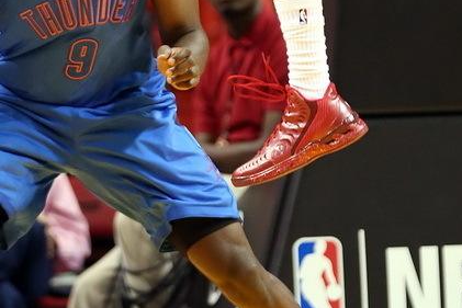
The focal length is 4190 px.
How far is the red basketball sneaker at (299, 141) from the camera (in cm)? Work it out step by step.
Opposite edges: (232, 182), (364, 122)
Physical span across the line of sight ≈ 40.3 cm
Apparent span = sqrt((364 - 232)^2 + (182 - 122)^2) = 145 px
Depth = focal length * physical span / apparent span = 4190 * 40.3 / 145 = 1164.5 cm
